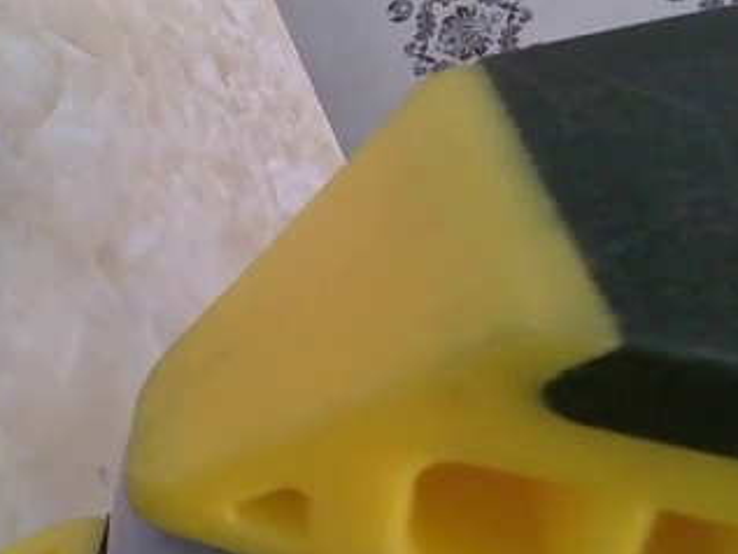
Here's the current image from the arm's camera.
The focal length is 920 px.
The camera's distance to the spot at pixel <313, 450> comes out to 55 mm.
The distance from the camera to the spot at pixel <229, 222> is 299 mm.
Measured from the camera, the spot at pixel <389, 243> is 59 mm away.
